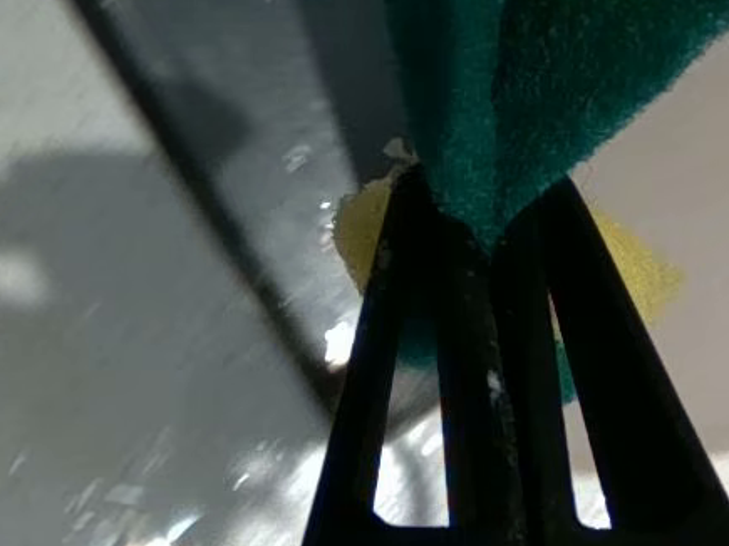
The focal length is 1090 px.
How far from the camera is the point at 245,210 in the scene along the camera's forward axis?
0.644 meters

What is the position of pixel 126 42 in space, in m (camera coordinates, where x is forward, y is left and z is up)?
(0.651, 0.143, 0.138)

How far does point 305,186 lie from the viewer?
2.138 ft

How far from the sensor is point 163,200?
428 mm

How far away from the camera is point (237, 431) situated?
42.8 centimetres

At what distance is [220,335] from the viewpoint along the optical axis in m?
0.429

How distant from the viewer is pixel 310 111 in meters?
0.659

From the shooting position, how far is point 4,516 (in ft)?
1.361

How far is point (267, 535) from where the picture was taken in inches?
16.84

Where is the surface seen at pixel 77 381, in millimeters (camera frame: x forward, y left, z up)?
(421, 110, -41)

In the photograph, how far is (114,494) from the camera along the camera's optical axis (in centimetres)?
42.2
